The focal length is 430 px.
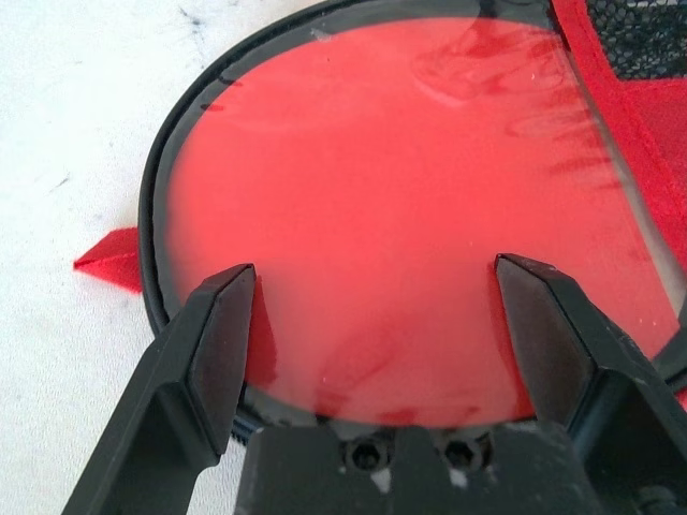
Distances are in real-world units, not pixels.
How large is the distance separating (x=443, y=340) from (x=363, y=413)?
0.031 metres

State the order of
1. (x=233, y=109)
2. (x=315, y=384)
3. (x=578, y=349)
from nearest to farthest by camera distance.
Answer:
(x=578, y=349), (x=315, y=384), (x=233, y=109)

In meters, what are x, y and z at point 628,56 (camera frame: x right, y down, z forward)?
(0.106, -0.076, 0.157)

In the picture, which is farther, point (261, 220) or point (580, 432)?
point (261, 220)

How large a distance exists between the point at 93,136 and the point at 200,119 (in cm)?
5.5

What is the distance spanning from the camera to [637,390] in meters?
0.068

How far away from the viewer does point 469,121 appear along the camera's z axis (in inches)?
6.00

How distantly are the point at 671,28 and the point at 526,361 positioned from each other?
15.2 cm

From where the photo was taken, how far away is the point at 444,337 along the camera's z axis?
0.122 m

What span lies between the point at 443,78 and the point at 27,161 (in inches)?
6.90

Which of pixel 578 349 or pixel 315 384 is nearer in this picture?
pixel 578 349

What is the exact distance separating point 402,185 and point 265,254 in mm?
51

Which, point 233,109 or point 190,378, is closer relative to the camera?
point 190,378

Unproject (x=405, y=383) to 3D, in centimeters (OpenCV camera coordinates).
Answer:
(1.6, 3.5, 11.7)

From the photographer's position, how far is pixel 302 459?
0.059 m

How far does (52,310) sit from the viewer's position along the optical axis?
0.147 m

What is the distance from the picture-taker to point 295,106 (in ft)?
0.530

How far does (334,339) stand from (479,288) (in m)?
0.046

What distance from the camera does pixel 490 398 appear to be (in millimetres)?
115

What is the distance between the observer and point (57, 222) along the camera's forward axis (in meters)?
0.162

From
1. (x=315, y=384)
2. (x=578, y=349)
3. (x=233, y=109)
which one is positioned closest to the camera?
(x=578, y=349)

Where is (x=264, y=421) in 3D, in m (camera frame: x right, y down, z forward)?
(-0.023, 0.045, 0.117)

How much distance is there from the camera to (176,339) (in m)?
0.086
